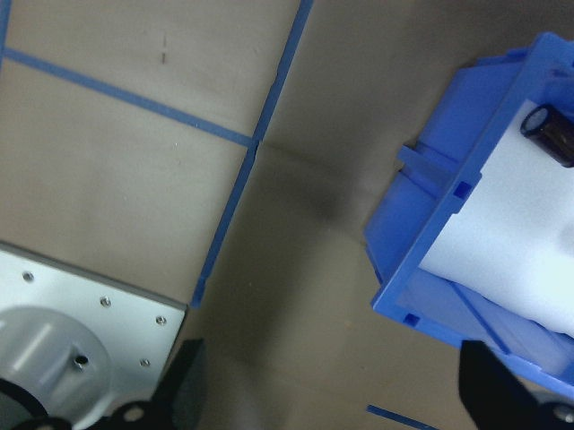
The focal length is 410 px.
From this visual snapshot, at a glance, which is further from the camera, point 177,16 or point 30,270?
point 30,270

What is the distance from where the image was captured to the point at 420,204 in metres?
0.32

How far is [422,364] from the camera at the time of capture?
0.46 meters

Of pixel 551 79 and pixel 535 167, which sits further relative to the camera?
pixel 535 167

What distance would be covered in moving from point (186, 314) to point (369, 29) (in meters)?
0.34

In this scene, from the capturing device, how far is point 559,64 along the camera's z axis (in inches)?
9.73

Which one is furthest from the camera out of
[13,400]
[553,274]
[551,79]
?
[553,274]

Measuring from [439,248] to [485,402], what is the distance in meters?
0.30

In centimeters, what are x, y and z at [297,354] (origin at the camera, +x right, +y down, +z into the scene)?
(0.7, 15.4, 46.0)

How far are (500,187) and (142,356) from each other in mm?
406

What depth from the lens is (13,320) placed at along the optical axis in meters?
0.42

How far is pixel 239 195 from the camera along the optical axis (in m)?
0.41

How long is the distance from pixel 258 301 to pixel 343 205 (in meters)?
0.14

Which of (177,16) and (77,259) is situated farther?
(77,259)

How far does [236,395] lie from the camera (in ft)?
1.57

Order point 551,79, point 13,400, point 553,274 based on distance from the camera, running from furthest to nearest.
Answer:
point 553,274, point 13,400, point 551,79

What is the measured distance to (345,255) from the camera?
1.390 ft

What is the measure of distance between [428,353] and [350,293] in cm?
11.6

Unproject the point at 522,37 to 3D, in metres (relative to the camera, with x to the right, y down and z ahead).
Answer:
(0.202, -0.156, 0.361)

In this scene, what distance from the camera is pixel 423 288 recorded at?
1.169ft

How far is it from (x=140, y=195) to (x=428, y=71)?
0.962 ft

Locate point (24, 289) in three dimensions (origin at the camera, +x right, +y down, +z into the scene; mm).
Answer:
(-275, 77, 428)

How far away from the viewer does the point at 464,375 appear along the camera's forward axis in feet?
0.45
